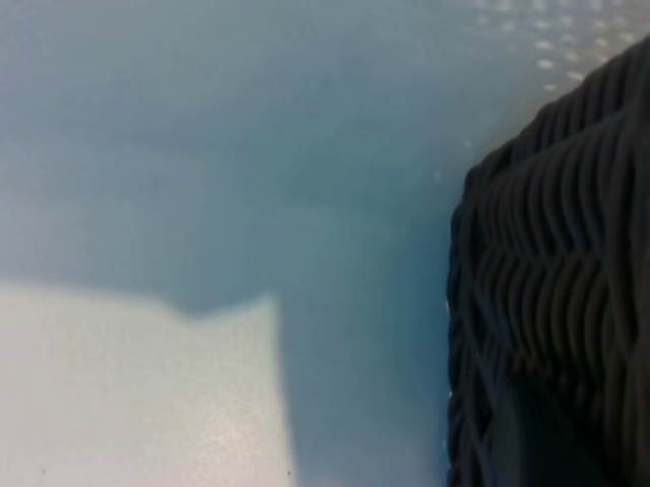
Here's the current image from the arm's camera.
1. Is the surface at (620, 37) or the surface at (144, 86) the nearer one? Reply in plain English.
Of the surface at (144, 86) and the surface at (620, 37), the one nearer the lens is the surface at (144, 86).
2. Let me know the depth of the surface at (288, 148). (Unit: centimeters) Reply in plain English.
The camera sees the surface at (288, 148) at a depth of 12.9 centimeters.
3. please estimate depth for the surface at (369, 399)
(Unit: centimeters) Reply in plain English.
The distance between the lens and the surface at (369, 399) is 14.3 centimeters.
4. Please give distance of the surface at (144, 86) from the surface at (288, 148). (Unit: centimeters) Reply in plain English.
Straight-line distance, the surface at (144, 86) to the surface at (288, 148): 3.5 centimeters.
